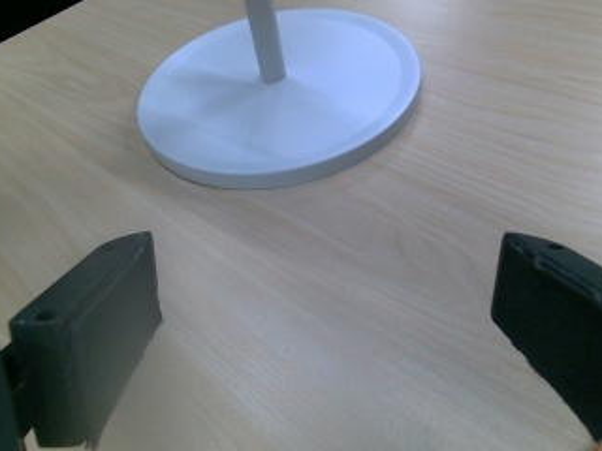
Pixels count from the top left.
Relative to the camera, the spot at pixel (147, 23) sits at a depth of 42.0cm.
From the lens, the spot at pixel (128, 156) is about 28.3cm away.
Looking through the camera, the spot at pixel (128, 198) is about 25.6cm away.
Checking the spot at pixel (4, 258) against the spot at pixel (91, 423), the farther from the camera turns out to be the spot at pixel (4, 258).
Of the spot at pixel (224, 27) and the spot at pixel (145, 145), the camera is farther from the spot at pixel (224, 27).
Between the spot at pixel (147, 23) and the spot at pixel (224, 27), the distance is 11.6cm.
